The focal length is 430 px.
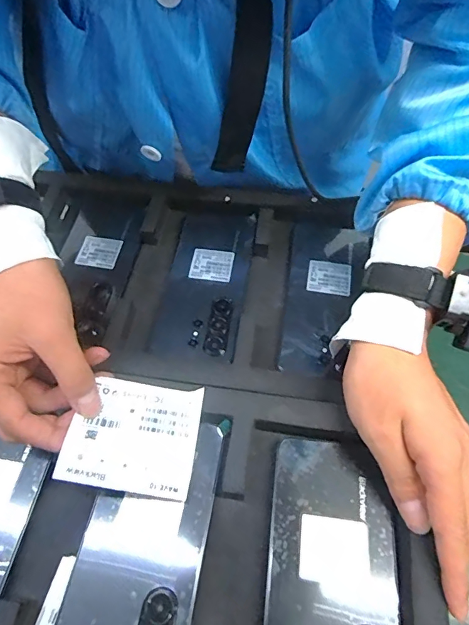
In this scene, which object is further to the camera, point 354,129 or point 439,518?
point 354,129

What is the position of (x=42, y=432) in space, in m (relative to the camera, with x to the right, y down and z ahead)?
(-0.120, 0.075, 0.267)

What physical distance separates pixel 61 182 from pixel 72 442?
31.1 centimetres

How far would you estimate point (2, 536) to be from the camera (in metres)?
0.274

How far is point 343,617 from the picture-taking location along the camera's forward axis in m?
0.247

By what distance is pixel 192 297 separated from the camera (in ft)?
1.343

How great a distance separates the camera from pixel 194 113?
36.5 centimetres

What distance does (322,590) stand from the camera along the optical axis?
0.835 ft

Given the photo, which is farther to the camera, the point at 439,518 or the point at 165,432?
the point at 165,432

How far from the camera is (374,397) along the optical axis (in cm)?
27.0

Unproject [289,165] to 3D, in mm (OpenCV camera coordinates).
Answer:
(57, -151, 440)

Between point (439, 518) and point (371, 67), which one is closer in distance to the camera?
point (439, 518)

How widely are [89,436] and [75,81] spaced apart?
0.291m

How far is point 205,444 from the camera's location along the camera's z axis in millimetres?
304

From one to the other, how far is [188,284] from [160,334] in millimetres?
58

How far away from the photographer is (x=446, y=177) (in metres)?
0.287

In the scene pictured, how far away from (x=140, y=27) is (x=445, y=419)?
1.150 ft

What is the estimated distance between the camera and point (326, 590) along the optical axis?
25.4cm

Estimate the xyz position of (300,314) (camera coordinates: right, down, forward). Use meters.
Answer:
(0.061, 0.001, 0.394)

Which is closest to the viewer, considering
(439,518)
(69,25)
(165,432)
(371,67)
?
(439,518)

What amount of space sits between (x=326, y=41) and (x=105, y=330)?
0.304 meters

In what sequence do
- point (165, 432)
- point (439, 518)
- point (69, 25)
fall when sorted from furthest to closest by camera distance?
point (69, 25)
point (165, 432)
point (439, 518)

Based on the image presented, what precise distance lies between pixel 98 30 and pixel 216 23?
9.7 cm
